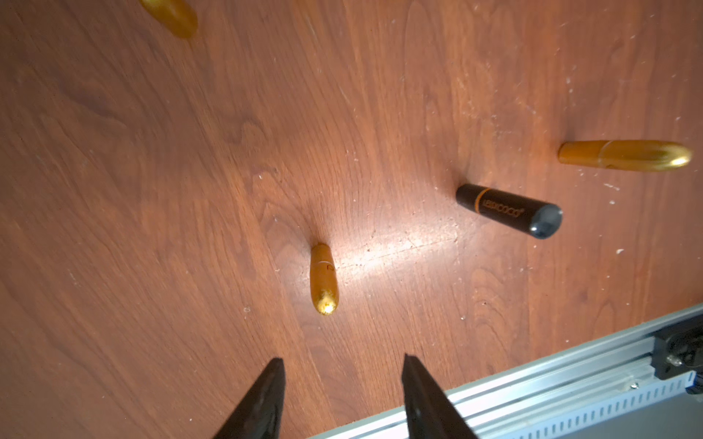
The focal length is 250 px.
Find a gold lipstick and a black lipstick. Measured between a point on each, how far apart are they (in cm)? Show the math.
Gold lipstick: pixel (323, 279), depth ≈ 16.1 cm
Black lipstick: pixel (509, 210), depth ≈ 15.7 cm
Offset in the image plane ≈ 12.7 cm
Depth offset = 16.1 - 15.7 = 0.4 cm
Straight-line distance = √(offset in the image plane² + depth offset²) = √(12.7² + 0.4²) = 12.7 cm
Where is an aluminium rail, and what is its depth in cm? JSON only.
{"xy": [570, 364], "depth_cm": 29.7}
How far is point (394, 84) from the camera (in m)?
0.183
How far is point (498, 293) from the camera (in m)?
0.252
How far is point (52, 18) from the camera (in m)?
0.150
